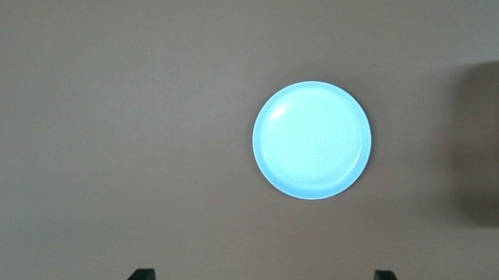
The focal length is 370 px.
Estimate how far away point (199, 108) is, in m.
0.61
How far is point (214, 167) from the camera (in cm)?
61.7
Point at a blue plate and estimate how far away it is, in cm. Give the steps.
Pixel: (310, 132)
Edge pixels: (252, 140), (370, 140)
Apparent size = 370 - 252 = 118 px
True size ~ 18.6 cm
Depth = focal length * true size / apparent size = 370 * 18.6 / 118 = 58.3 cm
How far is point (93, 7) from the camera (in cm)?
61.5
